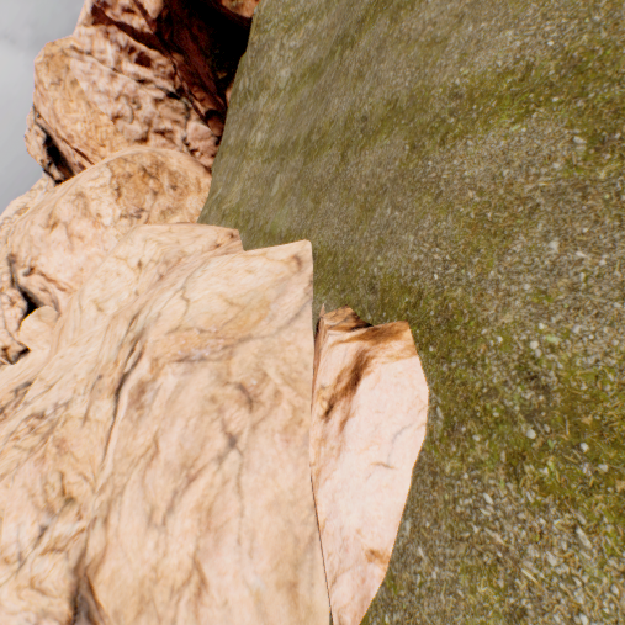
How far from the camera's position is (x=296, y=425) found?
6514 millimetres

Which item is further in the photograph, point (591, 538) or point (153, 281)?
point (153, 281)

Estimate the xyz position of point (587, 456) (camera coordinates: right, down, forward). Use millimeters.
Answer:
(2073, 1077, 2951)

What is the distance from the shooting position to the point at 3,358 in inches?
1161

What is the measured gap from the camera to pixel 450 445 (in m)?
3.86

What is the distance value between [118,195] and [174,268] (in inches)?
605

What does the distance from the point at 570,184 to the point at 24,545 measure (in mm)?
11163

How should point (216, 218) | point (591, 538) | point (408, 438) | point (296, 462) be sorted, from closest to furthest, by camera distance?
1. point (591, 538)
2. point (408, 438)
3. point (296, 462)
4. point (216, 218)

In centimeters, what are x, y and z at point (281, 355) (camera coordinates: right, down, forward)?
(-56, 79, 754)

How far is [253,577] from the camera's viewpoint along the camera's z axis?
17.6ft

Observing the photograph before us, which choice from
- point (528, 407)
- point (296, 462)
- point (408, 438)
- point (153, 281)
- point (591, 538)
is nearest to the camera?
point (591, 538)

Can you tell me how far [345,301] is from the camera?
679cm

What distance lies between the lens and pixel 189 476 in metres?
6.68

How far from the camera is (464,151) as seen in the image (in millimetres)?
5044

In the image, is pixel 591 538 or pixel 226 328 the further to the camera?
pixel 226 328

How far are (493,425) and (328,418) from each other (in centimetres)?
215

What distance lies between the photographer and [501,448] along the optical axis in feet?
11.3

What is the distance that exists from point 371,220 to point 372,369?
9.58 ft

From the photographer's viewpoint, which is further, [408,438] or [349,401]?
[349,401]

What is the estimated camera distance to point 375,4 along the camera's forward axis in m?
9.45

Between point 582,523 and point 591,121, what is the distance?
3.59 metres

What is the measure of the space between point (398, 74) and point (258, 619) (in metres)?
8.96

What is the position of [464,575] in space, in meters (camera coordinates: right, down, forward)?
(1.27, 2.17, 3.39)
